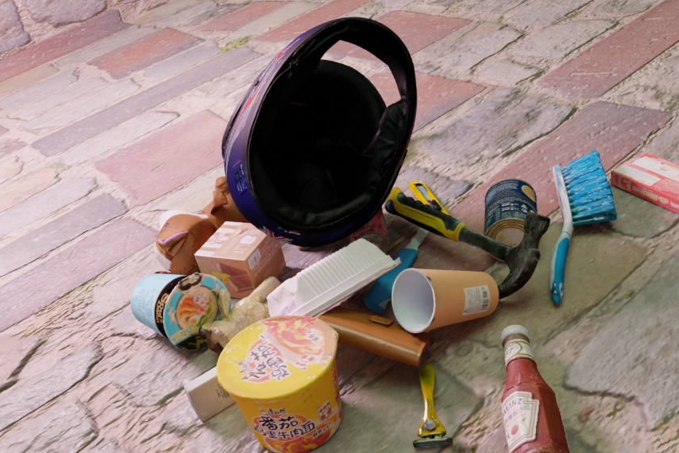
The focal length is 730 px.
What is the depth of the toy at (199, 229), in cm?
118.6
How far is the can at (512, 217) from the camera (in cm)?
104.6
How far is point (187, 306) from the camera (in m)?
0.989
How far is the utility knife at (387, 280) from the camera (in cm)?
107.4
